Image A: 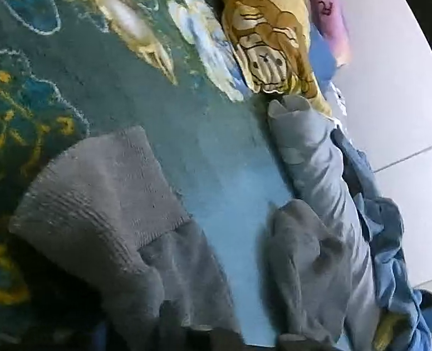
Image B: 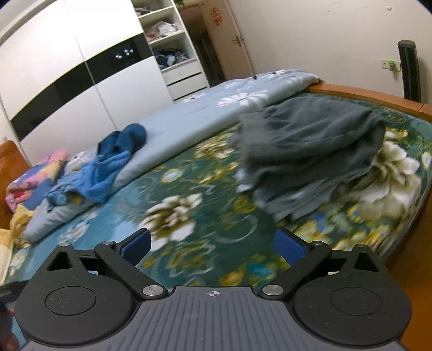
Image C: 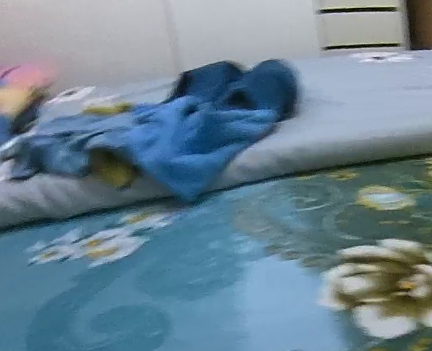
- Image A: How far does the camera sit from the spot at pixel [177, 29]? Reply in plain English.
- Depth: 443 mm.
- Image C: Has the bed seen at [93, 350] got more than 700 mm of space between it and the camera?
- nope
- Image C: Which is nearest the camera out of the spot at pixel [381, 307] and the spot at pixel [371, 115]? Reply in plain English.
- The spot at pixel [381, 307].
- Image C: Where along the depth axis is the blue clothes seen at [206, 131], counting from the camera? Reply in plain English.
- Its depth is about 676 mm.
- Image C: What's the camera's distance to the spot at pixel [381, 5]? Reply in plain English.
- Estimated at 2012 mm.
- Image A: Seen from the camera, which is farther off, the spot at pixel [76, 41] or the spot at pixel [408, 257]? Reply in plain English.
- I'd go with the spot at pixel [408, 257].
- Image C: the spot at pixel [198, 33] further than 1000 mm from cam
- yep
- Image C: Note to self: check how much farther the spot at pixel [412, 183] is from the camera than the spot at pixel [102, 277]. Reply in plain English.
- By about 95 mm.
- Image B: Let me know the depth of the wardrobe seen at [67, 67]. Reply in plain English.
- Depth: 1322 mm.
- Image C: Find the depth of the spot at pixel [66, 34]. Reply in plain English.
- Depth: 1921 mm.
